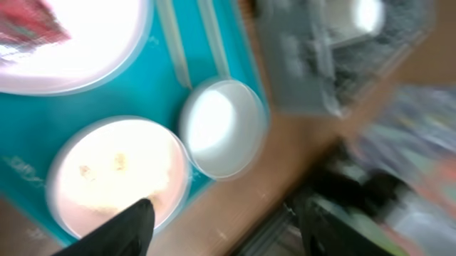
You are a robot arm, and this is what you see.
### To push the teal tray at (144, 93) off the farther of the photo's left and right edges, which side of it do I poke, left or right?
left

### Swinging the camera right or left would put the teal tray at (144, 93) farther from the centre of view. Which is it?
right

